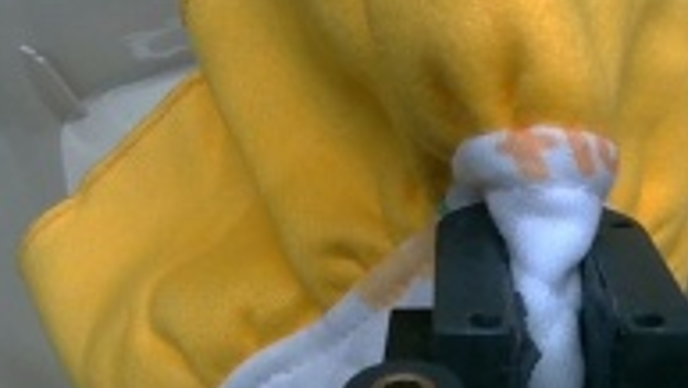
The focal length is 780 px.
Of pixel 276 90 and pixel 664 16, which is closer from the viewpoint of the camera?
pixel 664 16

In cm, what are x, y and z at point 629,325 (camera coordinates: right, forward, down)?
(2.8, 7.3, 1.3)

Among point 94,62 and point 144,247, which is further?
point 94,62

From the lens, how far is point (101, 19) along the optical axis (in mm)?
312

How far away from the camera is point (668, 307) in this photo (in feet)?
0.25

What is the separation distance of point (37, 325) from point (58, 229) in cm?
8.1

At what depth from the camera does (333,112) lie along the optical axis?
13.2 cm

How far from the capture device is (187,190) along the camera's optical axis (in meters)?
0.18

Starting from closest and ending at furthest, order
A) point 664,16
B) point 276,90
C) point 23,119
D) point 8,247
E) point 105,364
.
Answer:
point 664,16, point 276,90, point 105,364, point 8,247, point 23,119

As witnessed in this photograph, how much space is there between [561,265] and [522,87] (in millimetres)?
21

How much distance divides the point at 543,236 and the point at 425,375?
0.083 ft

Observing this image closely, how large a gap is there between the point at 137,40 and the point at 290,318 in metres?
0.21

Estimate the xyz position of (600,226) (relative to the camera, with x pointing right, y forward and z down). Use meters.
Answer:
(0.033, 0.095, 0.004)

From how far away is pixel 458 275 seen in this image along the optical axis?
87mm

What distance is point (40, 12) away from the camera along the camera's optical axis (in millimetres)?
300

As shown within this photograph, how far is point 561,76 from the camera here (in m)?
0.09

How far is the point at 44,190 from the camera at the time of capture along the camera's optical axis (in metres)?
0.30

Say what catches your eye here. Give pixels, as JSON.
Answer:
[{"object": "cloth", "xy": [411, 26]}]
